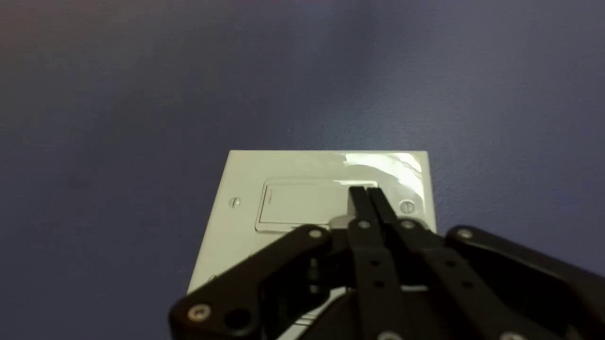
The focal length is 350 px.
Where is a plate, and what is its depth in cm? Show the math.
Pixel: (283, 165)
Endpoints: (207, 221), (429, 167)
Size in pixels = sqrt((429 - 207)^2 + (221 - 167)^2) = 228 px
Physical size ≈ 12.9 cm
Distance = focal length * physical size / size in pixels = 350 * 12.9 / 228 = 19.8 cm
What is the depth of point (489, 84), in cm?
23.0
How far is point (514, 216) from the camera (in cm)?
17.5
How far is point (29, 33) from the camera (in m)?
0.391
